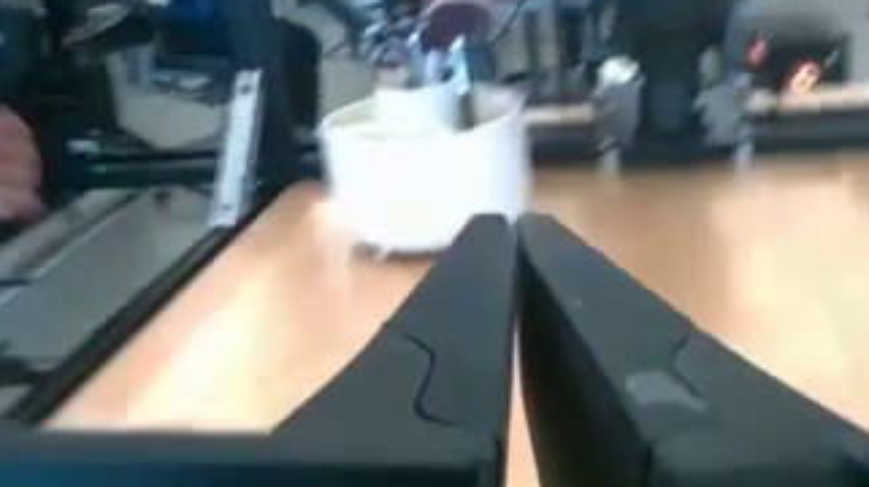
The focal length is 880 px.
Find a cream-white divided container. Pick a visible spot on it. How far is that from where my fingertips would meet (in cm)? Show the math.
Where the fingertips would meet: pixel (513, 274), depth ≈ 10.9 cm
Cream-white divided container: pixel (420, 177), depth ≈ 59.0 cm
Ahead = object depth − fingertip depth = 59.0 − 10.9 = 48.1 cm
Right of the fingertips ≈ -1.5 cm
Down from the fingertips ≈ 1.6 cm
Total distance = √(ahead² + right² + down²) = √(48.1² + (-1.5)² + 1.6²) = 48.1 cm
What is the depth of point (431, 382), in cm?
6.7
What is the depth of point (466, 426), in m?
0.060
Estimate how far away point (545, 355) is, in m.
0.091
